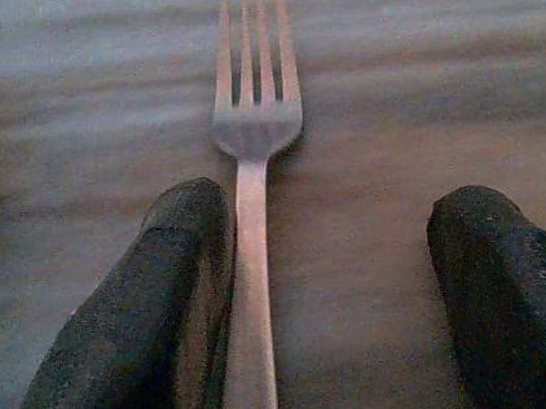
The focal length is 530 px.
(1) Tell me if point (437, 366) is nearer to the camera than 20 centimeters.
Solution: Yes
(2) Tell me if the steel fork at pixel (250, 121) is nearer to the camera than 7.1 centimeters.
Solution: No
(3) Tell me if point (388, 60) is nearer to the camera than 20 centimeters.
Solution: Yes
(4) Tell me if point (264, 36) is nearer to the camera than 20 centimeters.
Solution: Yes
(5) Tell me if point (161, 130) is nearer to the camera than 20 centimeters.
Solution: Yes
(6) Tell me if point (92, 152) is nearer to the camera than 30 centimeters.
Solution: Yes
